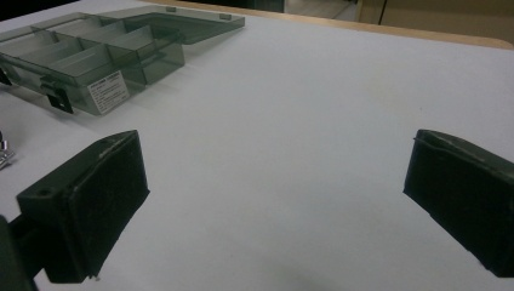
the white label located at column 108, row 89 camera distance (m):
0.241
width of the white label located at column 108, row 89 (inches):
1.2
